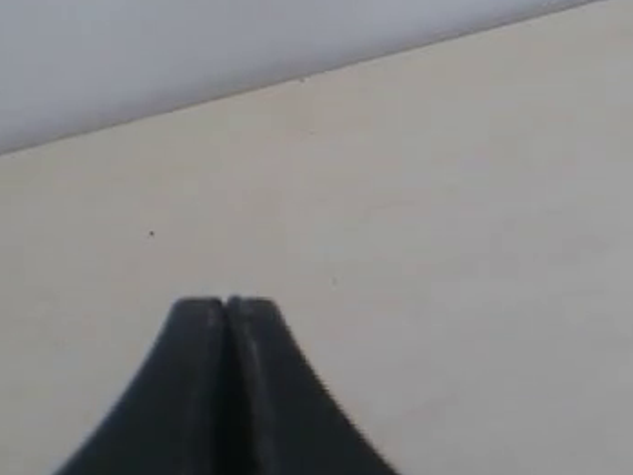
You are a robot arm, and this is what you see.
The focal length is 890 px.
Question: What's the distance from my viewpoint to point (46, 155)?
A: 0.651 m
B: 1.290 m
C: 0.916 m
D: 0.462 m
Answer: D

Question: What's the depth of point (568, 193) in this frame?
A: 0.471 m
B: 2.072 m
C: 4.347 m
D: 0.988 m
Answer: A

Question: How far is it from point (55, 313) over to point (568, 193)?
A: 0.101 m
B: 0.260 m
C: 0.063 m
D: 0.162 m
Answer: B

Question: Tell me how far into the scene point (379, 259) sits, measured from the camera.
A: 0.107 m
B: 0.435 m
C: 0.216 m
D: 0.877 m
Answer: B

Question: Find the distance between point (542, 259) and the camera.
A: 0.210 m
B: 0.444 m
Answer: B

